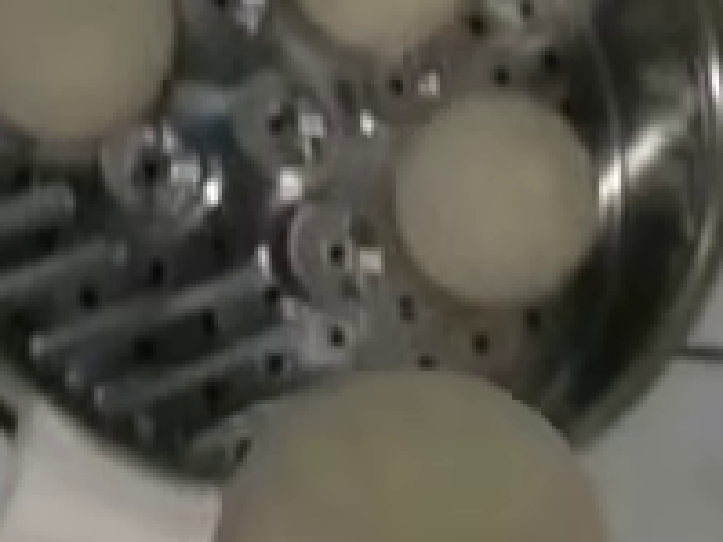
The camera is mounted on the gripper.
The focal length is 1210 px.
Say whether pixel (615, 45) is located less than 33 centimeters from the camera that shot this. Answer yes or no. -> no
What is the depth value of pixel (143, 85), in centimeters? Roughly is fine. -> Around 40 centimeters.
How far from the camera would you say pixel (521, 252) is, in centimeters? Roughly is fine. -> About 42 centimeters from the camera.
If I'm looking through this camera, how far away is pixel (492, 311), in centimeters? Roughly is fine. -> That's 44 centimeters.
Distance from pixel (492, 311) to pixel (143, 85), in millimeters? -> 147 millimeters or so.
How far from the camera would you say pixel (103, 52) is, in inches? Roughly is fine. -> Looks like 15 inches.
